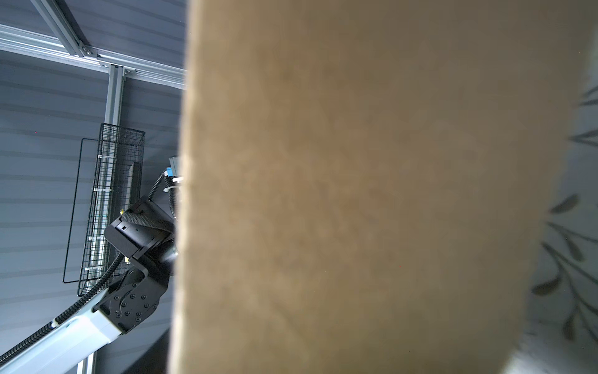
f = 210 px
**Assess if the surface at (401, 357) is at a larger distance from the camera than the surface at (143, 56).
A) No
B) Yes**
A

**Estimate the distance from the camera to the surface at (174, 52).
A) 169.4 centimeters
B) 39.7 centimeters
C) 104.4 centimeters
D) 64.4 centimeters**
D

**I'd like to know the distance between the surface at (90, 199) and the surface at (56, 191).
A) 14.7 centimeters
B) 7.9 centimeters**
B

**Distance, the surface at (123, 162) to the surface at (69, 269)?
A) 15.4 centimeters
B) 29.7 centimeters
C) 110.8 centimeters
D) 57.3 centimeters**
B

**distance camera the surface at (90, 199)
A) 58.8 centimeters
B) 29.2 centimeters**
A

**If I'm looking through this camera, how far away is the surface at (69, 269)?
A) 36.0 centimeters
B) 56.1 centimeters**
B

